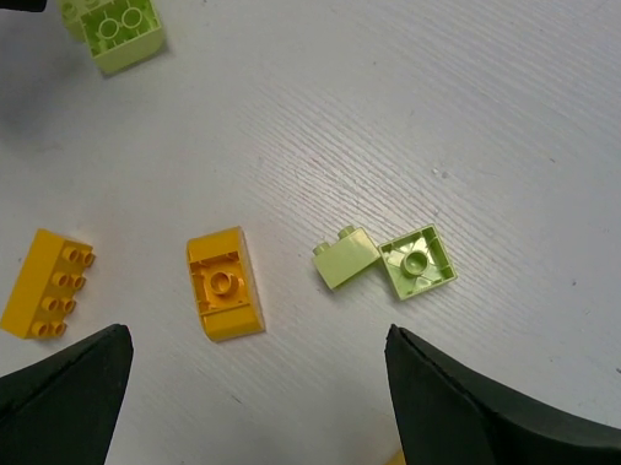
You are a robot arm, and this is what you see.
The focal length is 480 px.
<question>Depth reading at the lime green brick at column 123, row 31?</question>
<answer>29.6 cm</answer>
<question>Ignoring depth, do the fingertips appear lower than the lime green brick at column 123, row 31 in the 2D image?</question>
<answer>yes</answer>
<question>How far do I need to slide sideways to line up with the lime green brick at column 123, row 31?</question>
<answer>9.1 cm to the left</answer>
